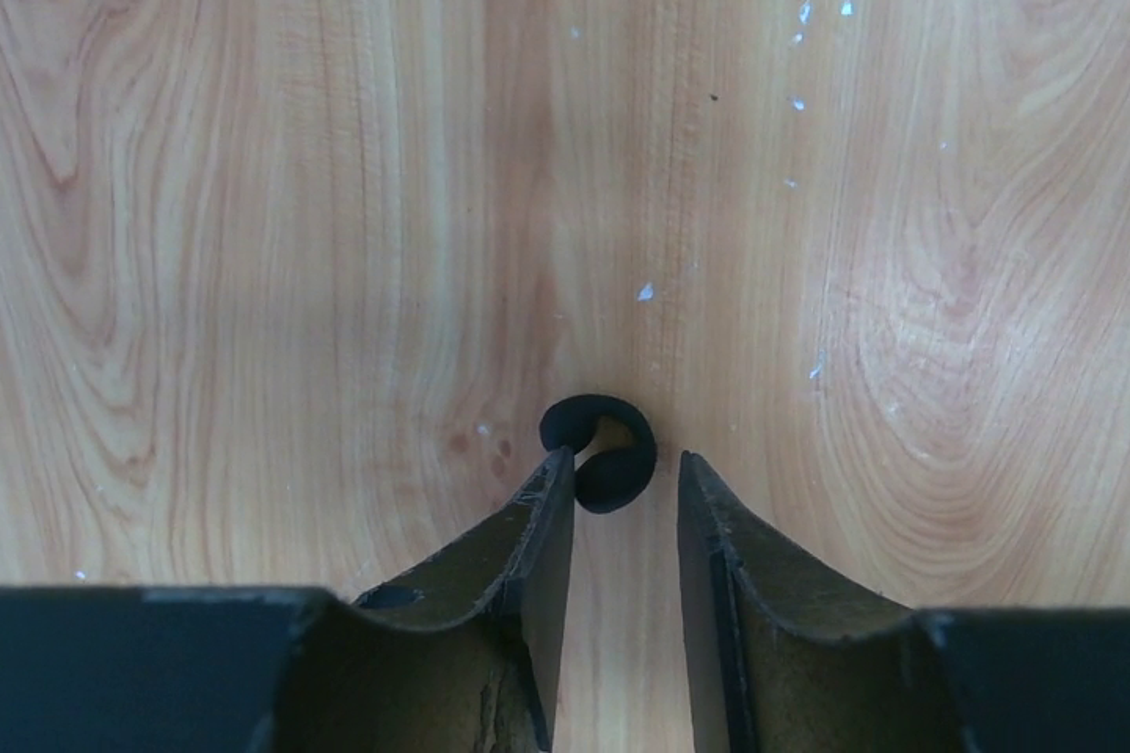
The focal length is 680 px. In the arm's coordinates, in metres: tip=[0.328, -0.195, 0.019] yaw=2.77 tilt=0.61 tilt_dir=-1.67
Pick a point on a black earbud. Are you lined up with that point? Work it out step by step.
Black earbud: at (616, 485)
Where the gripper would land, going straight down: (629, 457)
Offset right in the image ≈ -0.003 m
Offset up in the image ≈ -0.006 m
Image right, in the arm's axes = (cos(yaw), sin(yaw)) = (cos(2.77), sin(2.77)) = (-0.932, 0.363)
Image up, in the arm's axes = (-sin(yaw), cos(yaw)) = (-0.363, -0.932)
Move = offset right * image right + offset up * image up = -0.003 * (-0.932, 0.363) + (-0.006) * (-0.363, -0.932) = (0.005, 0.005) m
New position = tip + move = (0.328, -0.195) + (0.005, 0.005) = (0.333, -0.190) m
Distance to move = sqrt(0.005^2 + 0.005^2) = 0.007 m
Lined up (within 0.02 m)? 0.007 < 0.02, so yes
